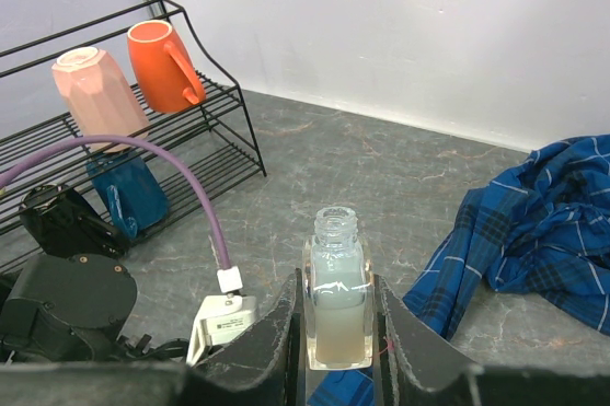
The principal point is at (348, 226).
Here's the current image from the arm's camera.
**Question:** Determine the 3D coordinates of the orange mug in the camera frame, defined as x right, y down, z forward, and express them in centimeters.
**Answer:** (-24.6, -20.3, 57.8)

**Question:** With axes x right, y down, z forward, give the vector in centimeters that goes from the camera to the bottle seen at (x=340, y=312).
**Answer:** (-0.2, 2.5, 12.5)

